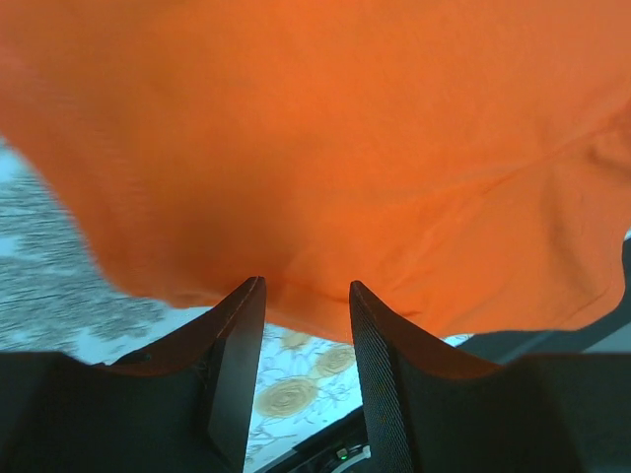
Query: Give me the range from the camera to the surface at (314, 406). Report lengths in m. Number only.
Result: 0.258
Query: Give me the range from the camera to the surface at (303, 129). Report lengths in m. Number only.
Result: 0.147
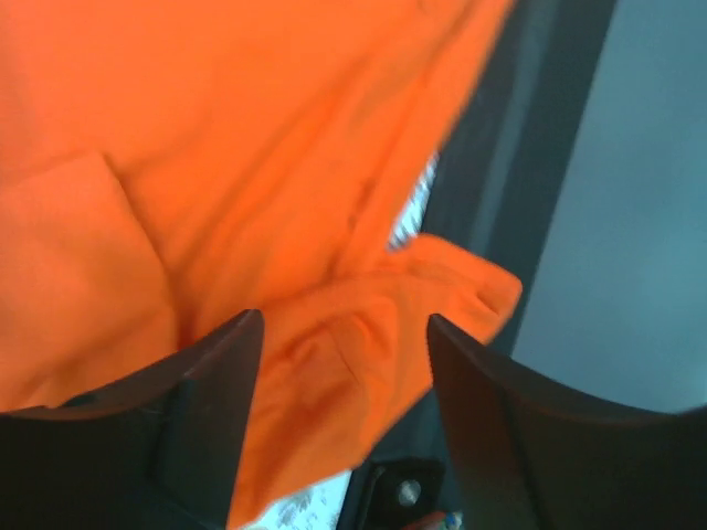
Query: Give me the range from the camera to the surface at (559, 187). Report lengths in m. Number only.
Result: 0.339
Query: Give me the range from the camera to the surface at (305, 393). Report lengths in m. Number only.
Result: 0.246
